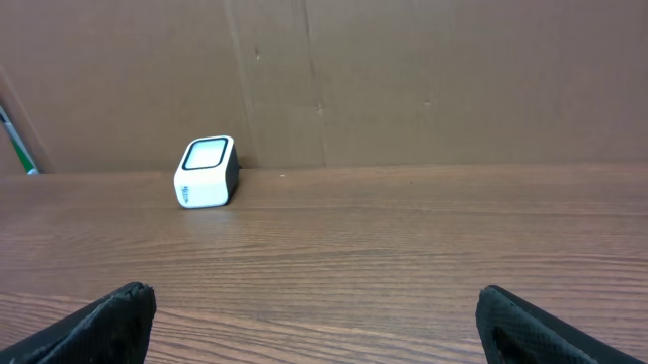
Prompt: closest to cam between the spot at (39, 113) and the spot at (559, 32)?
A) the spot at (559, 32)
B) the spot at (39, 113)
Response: A

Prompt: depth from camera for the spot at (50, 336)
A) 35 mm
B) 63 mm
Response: B

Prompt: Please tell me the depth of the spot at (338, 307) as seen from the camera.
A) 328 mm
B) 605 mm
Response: A

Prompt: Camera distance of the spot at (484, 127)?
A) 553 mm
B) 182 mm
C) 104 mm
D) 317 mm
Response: A

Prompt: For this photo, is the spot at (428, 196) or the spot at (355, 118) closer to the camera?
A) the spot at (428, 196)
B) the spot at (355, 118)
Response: A

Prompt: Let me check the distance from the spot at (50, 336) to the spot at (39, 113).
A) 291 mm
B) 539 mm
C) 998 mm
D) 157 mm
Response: C

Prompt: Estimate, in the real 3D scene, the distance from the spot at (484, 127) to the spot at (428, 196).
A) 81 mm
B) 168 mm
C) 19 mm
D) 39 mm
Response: B

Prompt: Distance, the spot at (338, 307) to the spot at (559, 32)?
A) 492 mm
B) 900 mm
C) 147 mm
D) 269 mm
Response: A

